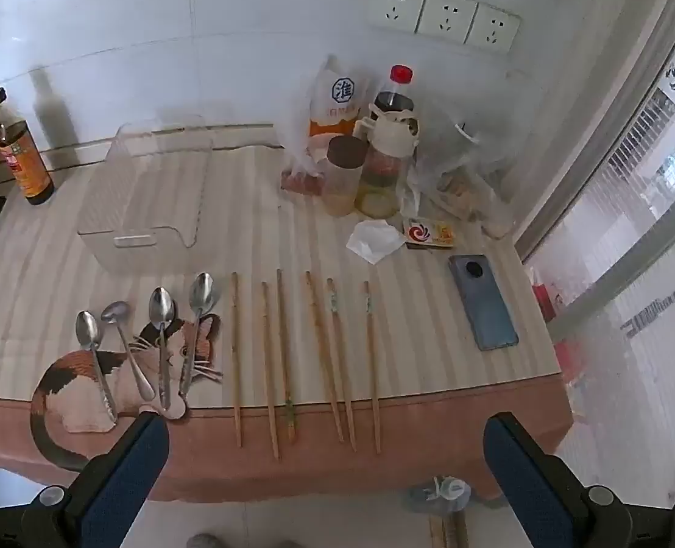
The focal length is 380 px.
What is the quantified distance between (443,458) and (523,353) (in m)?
0.21

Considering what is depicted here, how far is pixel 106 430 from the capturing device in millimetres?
360

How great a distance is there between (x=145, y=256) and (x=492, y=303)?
19.77 inches

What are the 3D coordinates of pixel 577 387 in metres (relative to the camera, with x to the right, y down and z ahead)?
(0.473, 0.209, 0.602)

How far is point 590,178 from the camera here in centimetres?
53.2

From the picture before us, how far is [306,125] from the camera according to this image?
0.55 metres

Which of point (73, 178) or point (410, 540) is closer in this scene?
point (73, 178)

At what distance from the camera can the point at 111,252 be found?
0.43 m

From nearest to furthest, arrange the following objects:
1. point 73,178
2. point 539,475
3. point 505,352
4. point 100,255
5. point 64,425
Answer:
point 539,475
point 64,425
point 100,255
point 505,352
point 73,178

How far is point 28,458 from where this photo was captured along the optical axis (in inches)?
12.28

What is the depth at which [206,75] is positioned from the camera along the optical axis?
540mm

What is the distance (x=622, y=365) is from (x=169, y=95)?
90.5 cm

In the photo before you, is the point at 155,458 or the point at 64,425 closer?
the point at 155,458

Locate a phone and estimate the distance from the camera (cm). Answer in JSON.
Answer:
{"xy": [480, 302], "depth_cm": 53.9}

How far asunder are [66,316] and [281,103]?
45.8cm

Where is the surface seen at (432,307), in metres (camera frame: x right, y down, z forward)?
(0.138, 0.047, 0.531)

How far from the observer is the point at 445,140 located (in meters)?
0.58

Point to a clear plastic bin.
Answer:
(145, 192)

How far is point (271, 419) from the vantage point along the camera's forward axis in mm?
406

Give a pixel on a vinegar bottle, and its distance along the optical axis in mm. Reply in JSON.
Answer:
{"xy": [22, 151], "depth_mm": 444}
